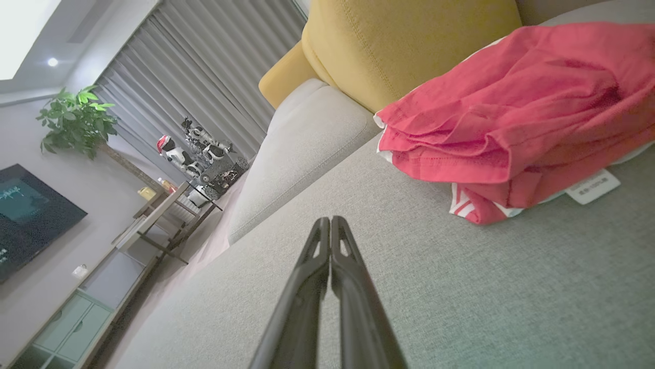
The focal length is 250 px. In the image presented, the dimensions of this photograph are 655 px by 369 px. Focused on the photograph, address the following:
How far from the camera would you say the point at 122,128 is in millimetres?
3469

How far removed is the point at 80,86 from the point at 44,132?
915mm

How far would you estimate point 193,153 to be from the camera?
3.50m

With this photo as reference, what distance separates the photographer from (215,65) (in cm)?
327.3

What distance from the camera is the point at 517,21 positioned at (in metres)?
0.47

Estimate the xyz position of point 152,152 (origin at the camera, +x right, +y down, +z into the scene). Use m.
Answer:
(-2.557, -0.769, 3.639)

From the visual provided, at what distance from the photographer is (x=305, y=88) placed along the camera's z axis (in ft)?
6.75

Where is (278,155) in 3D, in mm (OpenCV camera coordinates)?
(-163, -166, 834)

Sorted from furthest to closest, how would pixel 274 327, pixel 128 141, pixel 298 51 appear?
pixel 128 141 → pixel 298 51 → pixel 274 327

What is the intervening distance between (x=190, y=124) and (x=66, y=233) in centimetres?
181.4

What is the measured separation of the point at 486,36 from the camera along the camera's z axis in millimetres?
476

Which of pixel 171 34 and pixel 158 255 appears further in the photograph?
pixel 171 34

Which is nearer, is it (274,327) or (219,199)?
(274,327)

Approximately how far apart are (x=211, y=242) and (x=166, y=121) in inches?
95.30

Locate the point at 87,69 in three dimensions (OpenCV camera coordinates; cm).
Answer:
(-298.7, -168.1, 299.0)

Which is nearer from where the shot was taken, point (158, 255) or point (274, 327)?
point (274, 327)

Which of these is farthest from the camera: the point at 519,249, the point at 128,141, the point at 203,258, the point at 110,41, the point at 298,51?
the point at 128,141

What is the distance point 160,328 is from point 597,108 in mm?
613

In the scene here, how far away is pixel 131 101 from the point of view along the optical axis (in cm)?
333.5

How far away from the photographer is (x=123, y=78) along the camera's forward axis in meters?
3.20

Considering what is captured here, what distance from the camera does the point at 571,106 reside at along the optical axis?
0.13m

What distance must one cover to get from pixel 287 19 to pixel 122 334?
3.72m

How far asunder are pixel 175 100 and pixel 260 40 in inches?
55.74
